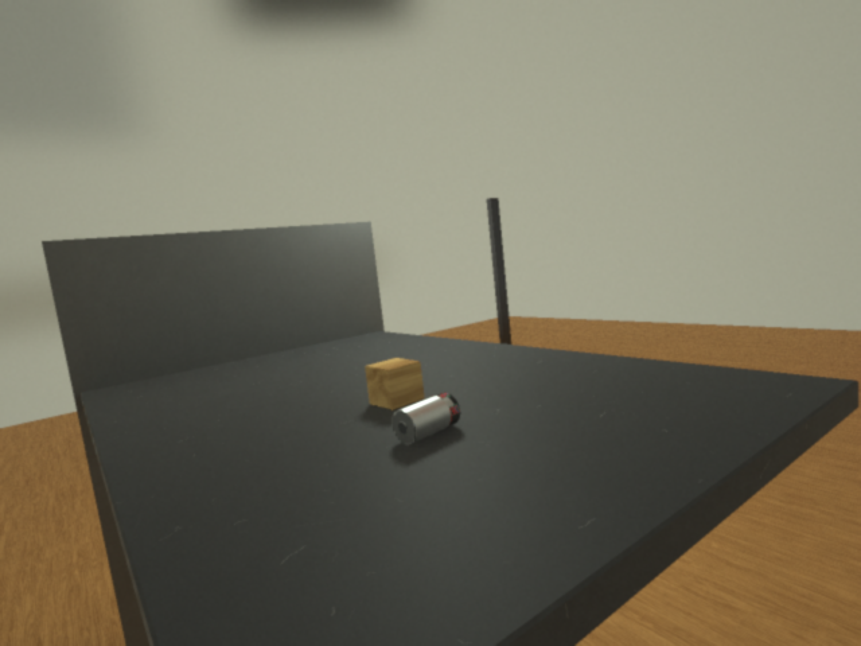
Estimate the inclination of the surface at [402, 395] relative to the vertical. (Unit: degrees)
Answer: around 0 degrees
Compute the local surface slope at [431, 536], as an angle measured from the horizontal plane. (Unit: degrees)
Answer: around 0 degrees
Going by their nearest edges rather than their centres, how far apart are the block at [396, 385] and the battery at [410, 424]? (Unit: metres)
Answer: around 0.076 metres
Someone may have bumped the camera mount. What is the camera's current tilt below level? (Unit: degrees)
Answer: around 8 degrees
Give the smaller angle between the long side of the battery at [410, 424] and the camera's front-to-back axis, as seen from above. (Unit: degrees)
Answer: around 46 degrees
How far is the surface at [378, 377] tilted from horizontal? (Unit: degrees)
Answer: around 90 degrees
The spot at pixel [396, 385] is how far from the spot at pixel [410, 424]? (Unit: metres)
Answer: around 0.126 metres
